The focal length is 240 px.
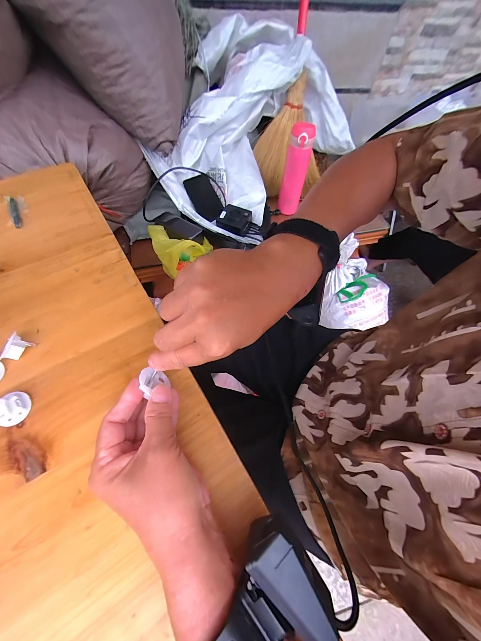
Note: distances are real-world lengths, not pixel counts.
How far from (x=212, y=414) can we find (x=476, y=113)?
36.0 cm

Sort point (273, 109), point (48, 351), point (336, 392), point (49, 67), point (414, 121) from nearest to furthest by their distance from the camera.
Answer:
1. point (48, 351)
2. point (336, 392)
3. point (49, 67)
4. point (273, 109)
5. point (414, 121)

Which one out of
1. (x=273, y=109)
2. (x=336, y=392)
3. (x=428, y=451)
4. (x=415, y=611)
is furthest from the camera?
(x=273, y=109)

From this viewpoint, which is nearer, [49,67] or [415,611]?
[415,611]

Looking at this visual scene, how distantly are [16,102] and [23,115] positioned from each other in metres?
0.045

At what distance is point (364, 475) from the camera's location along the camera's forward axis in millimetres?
258

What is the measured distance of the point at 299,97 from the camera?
77.3cm

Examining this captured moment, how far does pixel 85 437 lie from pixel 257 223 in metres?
0.635

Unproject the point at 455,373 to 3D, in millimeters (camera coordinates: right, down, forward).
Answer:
(169, 42, 193)

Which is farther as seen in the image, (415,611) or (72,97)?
(72,97)

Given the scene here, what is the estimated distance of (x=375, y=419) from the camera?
264mm

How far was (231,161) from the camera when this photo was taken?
71.3 cm

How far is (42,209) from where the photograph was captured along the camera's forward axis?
0.402m

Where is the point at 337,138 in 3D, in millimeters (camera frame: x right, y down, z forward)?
(344, -646, 875)

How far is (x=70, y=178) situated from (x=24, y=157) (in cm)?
12.9

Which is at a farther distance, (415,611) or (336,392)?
(336,392)

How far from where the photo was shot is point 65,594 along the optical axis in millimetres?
187

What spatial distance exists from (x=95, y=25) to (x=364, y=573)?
3.074ft

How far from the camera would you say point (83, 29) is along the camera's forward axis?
454 mm

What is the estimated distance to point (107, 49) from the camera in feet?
1.549

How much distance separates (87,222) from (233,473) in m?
0.415

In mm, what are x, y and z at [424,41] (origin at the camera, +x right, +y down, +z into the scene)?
(758, -1149, 1018)

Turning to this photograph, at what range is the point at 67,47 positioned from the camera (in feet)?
1.557
